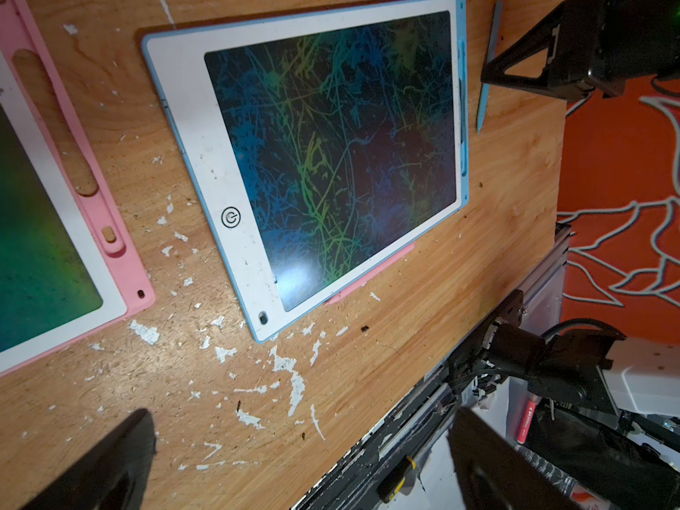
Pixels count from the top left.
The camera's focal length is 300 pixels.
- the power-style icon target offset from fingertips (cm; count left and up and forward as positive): (4.5, 2.3, 11.9)
